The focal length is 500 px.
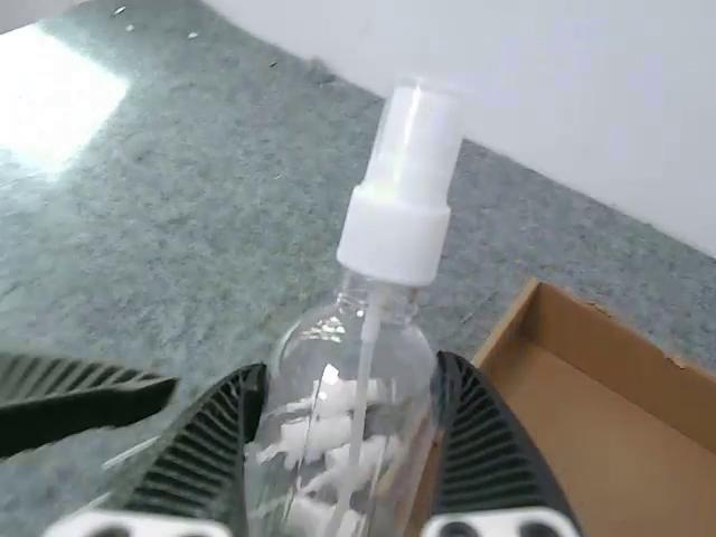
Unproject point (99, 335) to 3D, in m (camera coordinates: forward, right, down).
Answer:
(0.337, -0.179, 0.043)

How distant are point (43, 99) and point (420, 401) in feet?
1.756

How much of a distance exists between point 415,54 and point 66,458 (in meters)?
0.464

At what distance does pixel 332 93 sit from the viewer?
0.542 m

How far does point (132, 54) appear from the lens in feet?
1.815

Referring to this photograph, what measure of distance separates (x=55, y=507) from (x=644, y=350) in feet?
1.116

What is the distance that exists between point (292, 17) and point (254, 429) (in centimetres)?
57.9

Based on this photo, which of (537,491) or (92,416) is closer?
(537,491)

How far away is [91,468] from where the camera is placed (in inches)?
10.35

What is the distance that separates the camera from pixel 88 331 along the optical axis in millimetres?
338

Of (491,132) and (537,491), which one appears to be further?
(491,132)

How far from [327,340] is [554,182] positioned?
0.449 m

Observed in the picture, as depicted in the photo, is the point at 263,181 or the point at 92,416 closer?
the point at 92,416

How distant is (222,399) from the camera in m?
0.110

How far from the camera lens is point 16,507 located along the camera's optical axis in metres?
0.248

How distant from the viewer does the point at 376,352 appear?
0.391 ft

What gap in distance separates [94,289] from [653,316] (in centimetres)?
43.7

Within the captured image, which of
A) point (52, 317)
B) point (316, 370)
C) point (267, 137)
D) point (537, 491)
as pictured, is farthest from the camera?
point (267, 137)

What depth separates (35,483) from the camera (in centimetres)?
25.6

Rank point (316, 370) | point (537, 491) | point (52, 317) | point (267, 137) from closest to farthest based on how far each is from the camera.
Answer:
point (537, 491) < point (316, 370) < point (52, 317) < point (267, 137)

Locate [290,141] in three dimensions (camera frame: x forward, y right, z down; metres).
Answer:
(0.486, -0.076, -0.124)

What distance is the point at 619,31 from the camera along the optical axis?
1.328ft

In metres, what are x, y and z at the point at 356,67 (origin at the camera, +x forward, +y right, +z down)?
(0.581, -0.014, -0.233)
